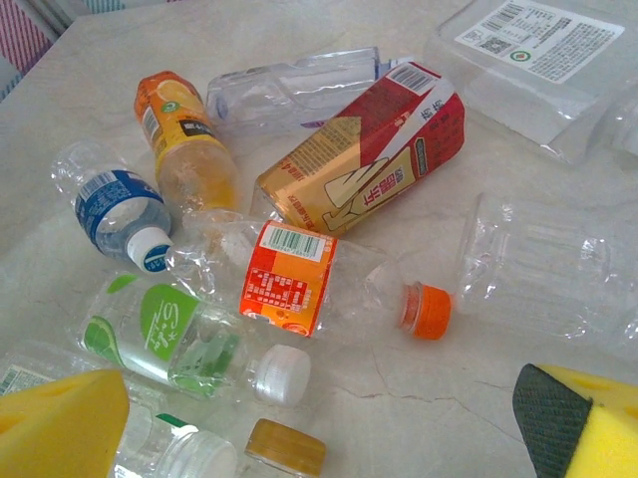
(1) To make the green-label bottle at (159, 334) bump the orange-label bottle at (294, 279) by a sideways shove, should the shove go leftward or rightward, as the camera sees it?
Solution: rightward
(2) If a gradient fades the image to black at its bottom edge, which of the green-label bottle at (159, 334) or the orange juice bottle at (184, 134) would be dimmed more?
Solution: the green-label bottle
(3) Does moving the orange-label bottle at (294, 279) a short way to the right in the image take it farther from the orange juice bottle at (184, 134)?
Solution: yes
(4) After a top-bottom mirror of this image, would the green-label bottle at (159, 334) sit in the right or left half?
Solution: left
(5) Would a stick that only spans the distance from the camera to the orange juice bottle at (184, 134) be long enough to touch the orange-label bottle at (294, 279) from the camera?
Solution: yes
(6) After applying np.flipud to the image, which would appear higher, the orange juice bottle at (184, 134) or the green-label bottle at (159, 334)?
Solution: the green-label bottle
